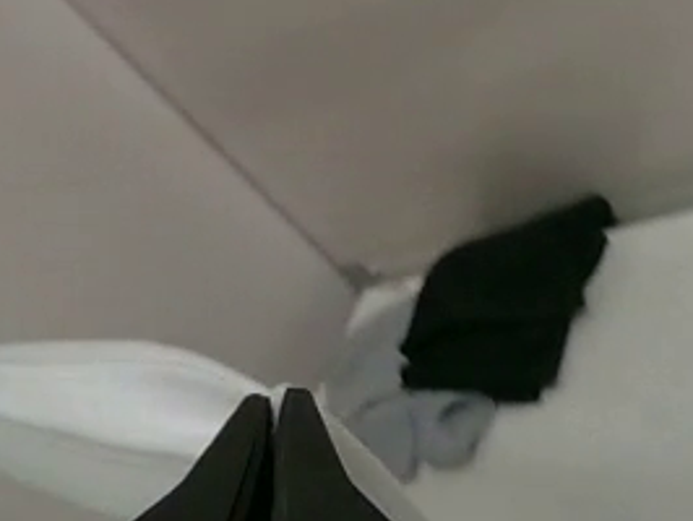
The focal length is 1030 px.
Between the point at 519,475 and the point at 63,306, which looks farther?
the point at 63,306

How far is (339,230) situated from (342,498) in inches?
40.88

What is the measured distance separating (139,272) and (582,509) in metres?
0.51

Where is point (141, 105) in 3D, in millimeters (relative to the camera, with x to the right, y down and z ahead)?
(-214, -162, 1070)

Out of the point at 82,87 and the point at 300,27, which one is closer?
the point at 300,27

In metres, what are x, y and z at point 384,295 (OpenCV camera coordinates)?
(0.041, 0.039, 1.129)

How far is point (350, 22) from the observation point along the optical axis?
34.59 inches

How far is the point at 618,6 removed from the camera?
2.503 ft

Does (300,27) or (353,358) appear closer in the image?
(300,27)

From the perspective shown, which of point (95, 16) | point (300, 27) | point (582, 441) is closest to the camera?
point (582, 441)

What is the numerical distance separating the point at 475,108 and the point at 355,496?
0.82m

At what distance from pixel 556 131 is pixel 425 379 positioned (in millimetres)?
242

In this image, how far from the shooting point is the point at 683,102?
2.665 feet

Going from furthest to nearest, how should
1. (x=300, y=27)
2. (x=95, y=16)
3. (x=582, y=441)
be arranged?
(x=95, y=16), (x=300, y=27), (x=582, y=441)

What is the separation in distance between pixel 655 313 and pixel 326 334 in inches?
18.53

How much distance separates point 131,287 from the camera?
1024 mm

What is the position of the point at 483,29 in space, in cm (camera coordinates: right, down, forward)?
(10.9, -18.4, 82.9)

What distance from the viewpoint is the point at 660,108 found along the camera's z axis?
82.7 centimetres

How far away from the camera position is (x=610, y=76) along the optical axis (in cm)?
81.9

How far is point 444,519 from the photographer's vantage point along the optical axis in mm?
819

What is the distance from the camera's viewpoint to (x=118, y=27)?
1001mm

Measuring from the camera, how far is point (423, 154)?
985 mm
